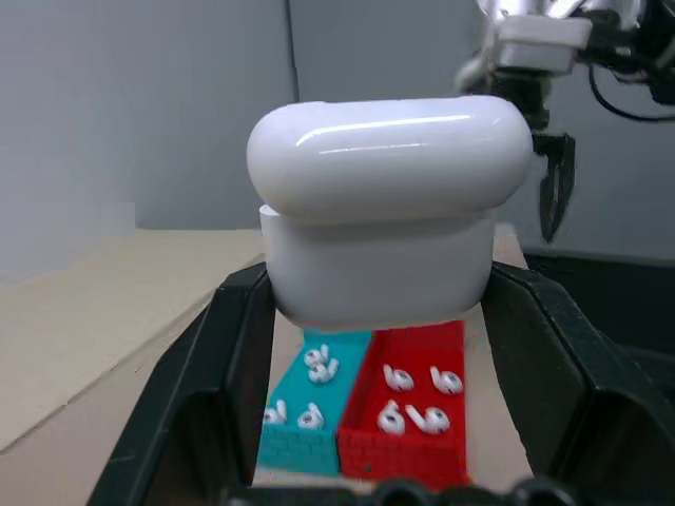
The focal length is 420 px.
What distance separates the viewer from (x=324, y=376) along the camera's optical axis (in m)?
0.33

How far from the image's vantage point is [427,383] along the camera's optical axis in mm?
317

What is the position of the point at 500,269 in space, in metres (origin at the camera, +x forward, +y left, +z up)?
(0.083, -0.033, -0.003)

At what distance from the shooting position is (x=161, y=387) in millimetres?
60

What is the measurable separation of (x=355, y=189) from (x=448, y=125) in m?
0.02

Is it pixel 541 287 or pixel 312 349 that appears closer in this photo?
pixel 541 287

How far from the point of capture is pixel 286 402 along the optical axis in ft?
1.01

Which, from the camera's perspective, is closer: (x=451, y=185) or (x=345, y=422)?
(x=451, y=185)

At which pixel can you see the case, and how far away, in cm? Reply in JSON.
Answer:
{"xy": [390, 221], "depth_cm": 8.0}

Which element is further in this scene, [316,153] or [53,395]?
[53,395]

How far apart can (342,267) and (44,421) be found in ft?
1.16

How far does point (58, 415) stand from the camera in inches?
12.78

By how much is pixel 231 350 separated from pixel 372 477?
21.0 centimetres

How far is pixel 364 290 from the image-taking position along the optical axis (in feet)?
0.28

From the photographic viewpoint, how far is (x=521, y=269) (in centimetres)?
8.3

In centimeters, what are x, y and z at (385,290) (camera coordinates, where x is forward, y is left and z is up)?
(8.7, -1.0, -0.7)

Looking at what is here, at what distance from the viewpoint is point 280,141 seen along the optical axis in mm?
69
